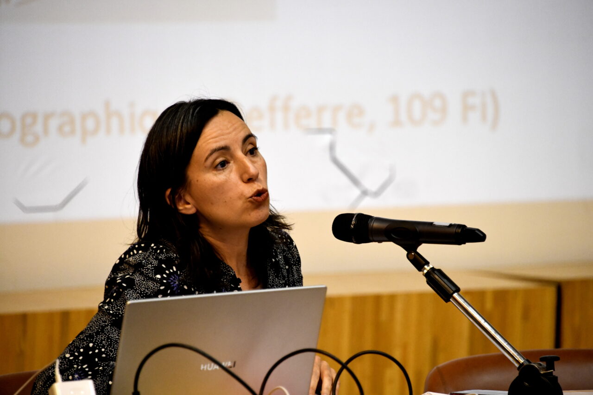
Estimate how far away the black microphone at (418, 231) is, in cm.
434.6
